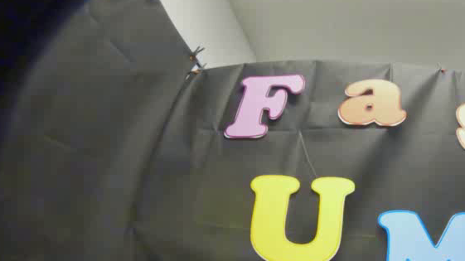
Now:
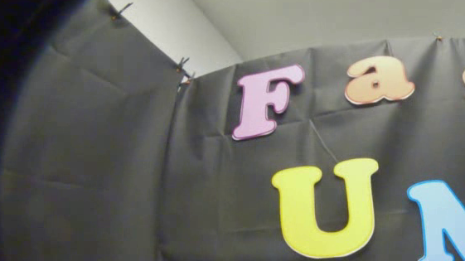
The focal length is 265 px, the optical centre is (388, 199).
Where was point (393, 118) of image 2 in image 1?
[379, 143]
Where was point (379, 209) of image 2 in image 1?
[348, 229]
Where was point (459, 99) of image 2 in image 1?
[448, 133]
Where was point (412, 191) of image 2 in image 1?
[383, 218]
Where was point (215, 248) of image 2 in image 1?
[184, 239]
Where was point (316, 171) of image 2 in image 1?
[294, 183]
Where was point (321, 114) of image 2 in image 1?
[311, 128]
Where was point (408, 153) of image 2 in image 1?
[387, 180]
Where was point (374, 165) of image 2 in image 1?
[351, 186]
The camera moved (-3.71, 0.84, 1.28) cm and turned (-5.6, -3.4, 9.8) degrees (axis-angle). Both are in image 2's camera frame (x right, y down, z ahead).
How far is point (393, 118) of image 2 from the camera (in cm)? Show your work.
In image 1: (379, 143)
Lens distortion: too large to triangulate
Depth ≈ 88.1 cm
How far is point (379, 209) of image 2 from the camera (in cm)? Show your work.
In image 1: (348, 229)
Lens distortion: too large to triangulate
Depth ≈ 80.2 cm
